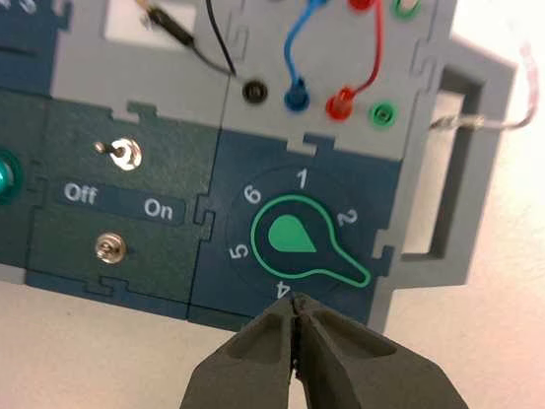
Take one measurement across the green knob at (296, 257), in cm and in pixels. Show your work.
True size ≈ 3.8 cm
Edge pixels: (272, 274), (335, 231)
Size in the image = sqrt((335 - 272)^2 + (274 - 231)^2) = 76 px
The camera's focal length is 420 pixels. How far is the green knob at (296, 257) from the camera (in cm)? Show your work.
Depth = focal length * true size / size in the image = 420 * 3.8 / 76 = 21.0 cm
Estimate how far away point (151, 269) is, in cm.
23.9
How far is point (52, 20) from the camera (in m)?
0.232
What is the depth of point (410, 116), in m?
0.222
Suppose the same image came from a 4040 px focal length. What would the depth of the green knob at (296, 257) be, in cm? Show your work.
Depth = focal length * true size / size in the image = 4040 * 3.8 / 76 = 202.0 cm
